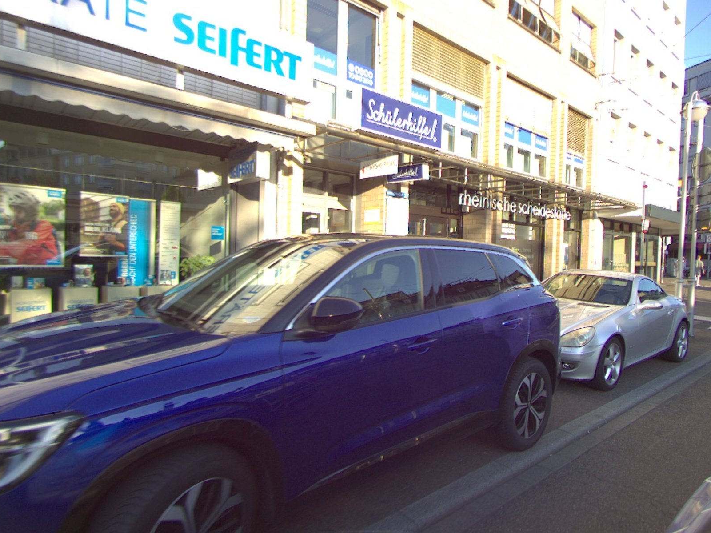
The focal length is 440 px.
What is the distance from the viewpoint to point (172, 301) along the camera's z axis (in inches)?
104

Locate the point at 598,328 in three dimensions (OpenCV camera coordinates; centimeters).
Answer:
(274, 66, 491)

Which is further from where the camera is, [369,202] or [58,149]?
[369,202]

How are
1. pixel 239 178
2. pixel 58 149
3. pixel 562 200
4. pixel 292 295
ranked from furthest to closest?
pixel 562 200 → pixel 58 149 → pixel 239 178 → pixel 292 295

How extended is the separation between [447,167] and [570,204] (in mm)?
6837

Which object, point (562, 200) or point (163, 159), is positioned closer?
point (163, 159)

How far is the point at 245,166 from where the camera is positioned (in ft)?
21.3

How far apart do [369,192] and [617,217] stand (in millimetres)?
12524

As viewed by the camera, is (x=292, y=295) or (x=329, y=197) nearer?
(x=292, y=295)

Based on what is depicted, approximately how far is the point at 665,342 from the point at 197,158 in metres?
7.85

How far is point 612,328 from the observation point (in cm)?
491

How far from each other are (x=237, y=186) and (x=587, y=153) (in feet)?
44.3

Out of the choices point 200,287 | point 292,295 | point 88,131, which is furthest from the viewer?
point 88,131

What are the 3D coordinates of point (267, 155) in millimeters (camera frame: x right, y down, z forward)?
(-1237, -1513, 6255)

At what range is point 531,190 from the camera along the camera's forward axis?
13.3 meters

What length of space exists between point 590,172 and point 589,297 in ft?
38.8

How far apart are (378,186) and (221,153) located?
3538 mm

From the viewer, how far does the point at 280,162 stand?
7.49 metres

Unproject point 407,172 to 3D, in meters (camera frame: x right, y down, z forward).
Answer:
(1.03, -1.78, 8.63)

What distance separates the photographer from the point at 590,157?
51.7 ft

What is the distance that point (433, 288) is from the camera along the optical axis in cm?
288

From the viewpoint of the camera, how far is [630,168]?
17.8m

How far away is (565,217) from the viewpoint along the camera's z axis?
16624mm
